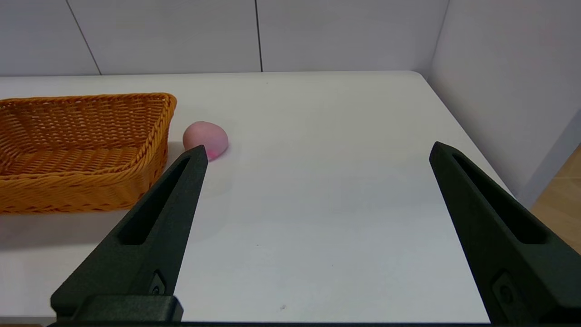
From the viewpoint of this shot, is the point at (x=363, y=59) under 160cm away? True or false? True
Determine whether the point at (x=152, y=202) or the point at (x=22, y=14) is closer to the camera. point at (x=152, y=202)
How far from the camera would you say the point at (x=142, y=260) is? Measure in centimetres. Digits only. 7
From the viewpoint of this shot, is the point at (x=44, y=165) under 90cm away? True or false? True
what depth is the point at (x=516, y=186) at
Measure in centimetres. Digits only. 40
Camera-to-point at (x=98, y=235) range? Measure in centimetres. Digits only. 33
